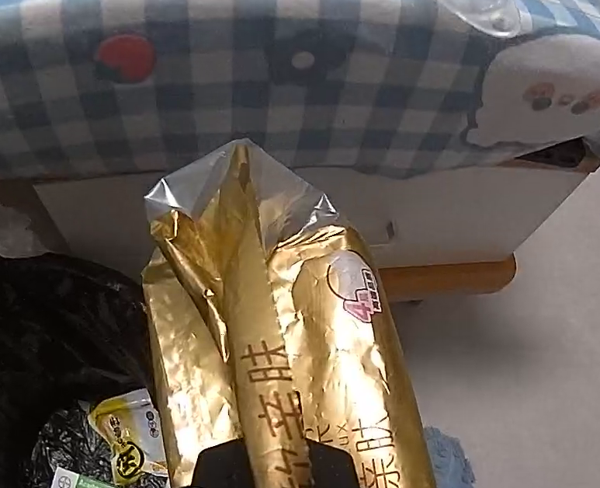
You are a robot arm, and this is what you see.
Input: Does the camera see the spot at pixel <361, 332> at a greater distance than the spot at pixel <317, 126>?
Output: No
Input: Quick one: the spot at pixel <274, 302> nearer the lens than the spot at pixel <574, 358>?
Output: Yes
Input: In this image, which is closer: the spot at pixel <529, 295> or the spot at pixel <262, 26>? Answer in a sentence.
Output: Between the spot at pixel <262, 26> and the spot at pixel <529, 295>, the nearer to the camera turns out to be the spot at pixel <262, 26>.
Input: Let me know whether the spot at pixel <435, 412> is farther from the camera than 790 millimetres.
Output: No
